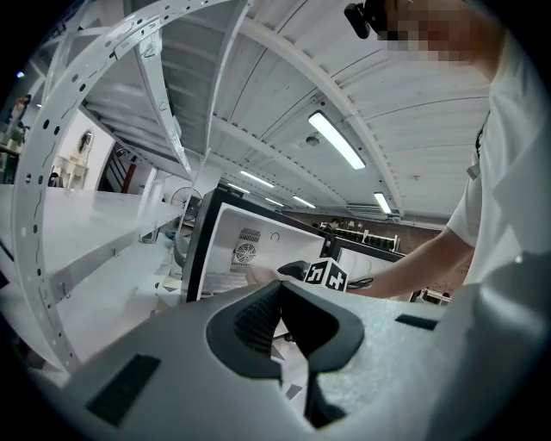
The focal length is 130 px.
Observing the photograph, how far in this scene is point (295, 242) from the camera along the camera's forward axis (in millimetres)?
562

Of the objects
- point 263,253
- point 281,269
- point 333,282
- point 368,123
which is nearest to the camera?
point 333,282

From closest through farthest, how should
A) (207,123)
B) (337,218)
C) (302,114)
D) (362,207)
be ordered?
(207,123), (302,114), (362,207), (337,218)

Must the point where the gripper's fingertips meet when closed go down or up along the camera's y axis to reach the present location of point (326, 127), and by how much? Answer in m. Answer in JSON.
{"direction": "up", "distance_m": 1.160}

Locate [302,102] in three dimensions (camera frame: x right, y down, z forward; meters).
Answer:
(0.351, -1.585, 1.422)

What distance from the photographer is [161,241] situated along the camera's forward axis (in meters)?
1.23

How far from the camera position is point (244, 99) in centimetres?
159.4

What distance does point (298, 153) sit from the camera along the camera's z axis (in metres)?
2.72

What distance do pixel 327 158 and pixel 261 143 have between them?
1.49 meters

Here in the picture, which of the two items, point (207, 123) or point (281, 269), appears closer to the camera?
point (281, 269)

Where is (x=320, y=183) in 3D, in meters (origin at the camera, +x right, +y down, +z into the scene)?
(1.287, -1.014, 3.658)

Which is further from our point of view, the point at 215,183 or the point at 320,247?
the point at 215,183

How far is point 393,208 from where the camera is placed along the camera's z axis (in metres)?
3.06

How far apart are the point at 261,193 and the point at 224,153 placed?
6.012 feet

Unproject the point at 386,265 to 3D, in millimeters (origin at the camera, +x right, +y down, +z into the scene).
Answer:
(389, 170, 368)

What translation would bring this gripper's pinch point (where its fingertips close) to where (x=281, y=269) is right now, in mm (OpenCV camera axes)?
(4, 101, 267)

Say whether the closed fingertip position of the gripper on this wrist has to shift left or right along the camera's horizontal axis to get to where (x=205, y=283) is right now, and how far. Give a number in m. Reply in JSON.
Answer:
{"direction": "left", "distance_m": 0.219}

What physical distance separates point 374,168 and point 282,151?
200.2 cm

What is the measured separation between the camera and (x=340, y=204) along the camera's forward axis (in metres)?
4.15

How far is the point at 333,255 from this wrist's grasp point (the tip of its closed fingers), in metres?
0.37

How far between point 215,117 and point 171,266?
9.351ft

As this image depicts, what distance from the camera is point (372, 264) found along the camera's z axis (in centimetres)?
38.4

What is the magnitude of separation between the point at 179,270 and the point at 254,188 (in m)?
3.49

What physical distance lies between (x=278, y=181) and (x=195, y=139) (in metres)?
3.39

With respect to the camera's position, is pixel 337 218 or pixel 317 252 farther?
pixel 337 218

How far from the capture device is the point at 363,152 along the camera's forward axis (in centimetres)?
189.7

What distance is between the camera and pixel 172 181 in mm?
3566
